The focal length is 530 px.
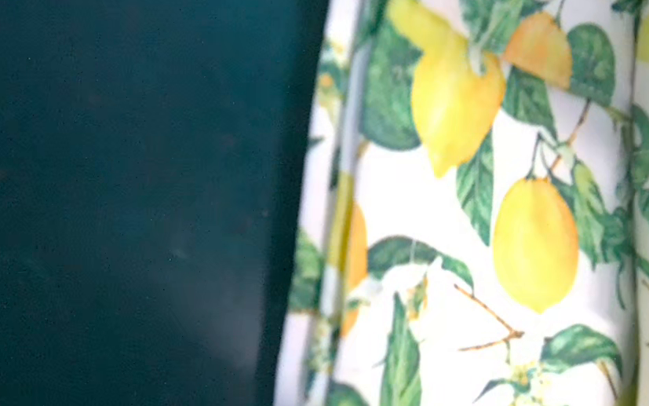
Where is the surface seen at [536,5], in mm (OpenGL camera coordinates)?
(37, 32, -86)

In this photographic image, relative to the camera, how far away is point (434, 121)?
0.080 metres

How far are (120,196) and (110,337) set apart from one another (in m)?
0.017

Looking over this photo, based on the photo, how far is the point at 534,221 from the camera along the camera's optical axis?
93 mm

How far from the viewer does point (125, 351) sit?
7.3 cm

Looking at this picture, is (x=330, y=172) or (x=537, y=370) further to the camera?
(x=537, y=370)

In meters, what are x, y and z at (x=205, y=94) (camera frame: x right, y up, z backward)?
(-0.015, 0.013, -0.073)

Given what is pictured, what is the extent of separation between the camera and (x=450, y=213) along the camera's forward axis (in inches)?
3.31

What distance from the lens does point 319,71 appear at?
7.5cm

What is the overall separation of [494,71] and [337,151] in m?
0.031

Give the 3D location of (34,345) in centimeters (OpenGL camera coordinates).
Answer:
(-3.3, -1.5, -6.9)

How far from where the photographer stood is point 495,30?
3.24 inches

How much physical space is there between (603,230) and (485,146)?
3.6 centimetres

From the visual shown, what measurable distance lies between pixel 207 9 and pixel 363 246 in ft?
0.120

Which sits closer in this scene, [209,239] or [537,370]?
[209,239]

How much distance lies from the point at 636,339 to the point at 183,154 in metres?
0.098

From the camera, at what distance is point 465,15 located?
0.079 m

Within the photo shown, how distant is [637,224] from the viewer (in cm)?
10.0

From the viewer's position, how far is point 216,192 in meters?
0.075

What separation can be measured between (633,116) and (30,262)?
4.16 inches

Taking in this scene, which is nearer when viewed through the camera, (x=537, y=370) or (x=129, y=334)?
(x=129, y=334)
